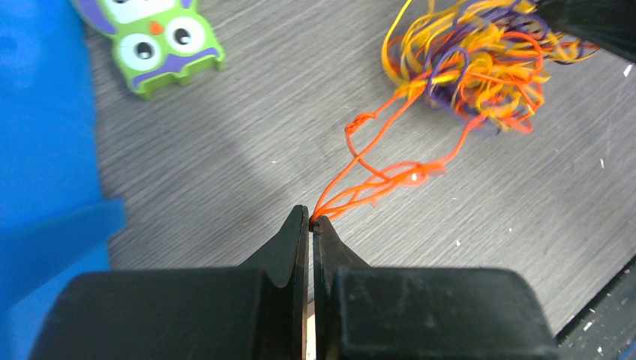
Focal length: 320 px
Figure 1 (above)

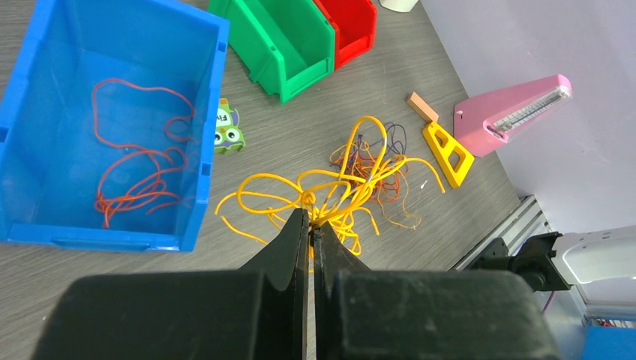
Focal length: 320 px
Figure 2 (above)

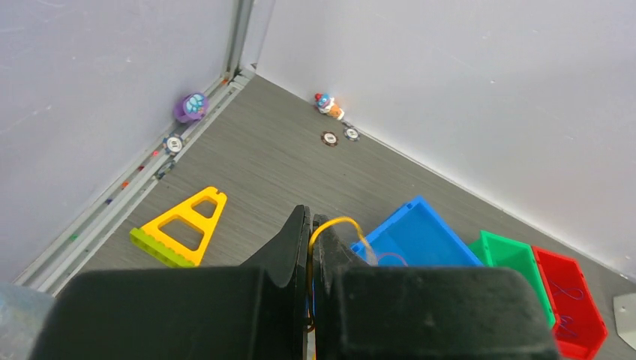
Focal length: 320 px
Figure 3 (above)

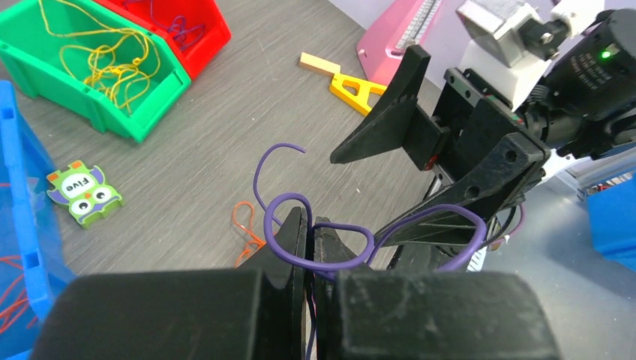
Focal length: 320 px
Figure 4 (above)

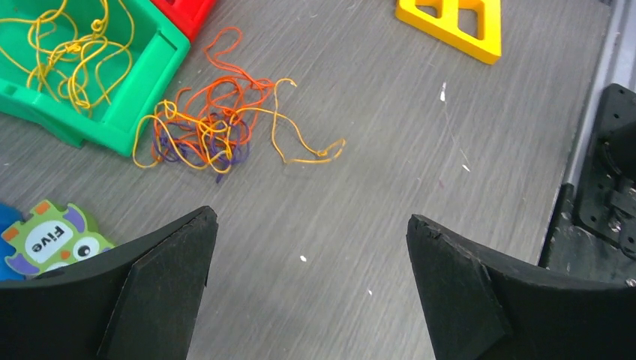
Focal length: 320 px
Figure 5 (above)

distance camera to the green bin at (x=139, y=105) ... 25.7 cm
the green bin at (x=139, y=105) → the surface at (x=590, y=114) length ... 47.2 cm
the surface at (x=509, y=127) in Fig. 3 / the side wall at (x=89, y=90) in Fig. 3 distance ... 70.8 cm
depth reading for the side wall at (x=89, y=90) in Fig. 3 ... 36.8 cm
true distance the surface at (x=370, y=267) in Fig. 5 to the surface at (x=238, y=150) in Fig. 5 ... 15.4 cm
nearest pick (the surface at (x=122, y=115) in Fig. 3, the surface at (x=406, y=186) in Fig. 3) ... the surface at (x=122, y=115) in Fig. 3
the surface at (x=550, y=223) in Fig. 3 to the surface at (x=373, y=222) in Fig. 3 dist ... 49.5 cm
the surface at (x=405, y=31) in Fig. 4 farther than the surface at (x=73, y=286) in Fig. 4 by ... 52.4 cm
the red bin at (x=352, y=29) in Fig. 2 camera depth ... 56.5 cm
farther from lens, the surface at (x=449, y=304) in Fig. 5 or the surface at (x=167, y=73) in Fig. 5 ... the surface at (x=167, y=73) in Fig. 5
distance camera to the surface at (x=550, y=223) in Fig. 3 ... 78.7 cm
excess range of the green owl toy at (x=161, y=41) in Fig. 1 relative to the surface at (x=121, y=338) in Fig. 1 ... 12.6 cm
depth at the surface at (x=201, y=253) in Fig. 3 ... 45.3 cm
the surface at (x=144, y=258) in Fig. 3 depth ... 43.9 cm
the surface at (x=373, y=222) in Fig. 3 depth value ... 61.4 cm
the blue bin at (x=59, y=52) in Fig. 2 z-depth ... 29.9 cm
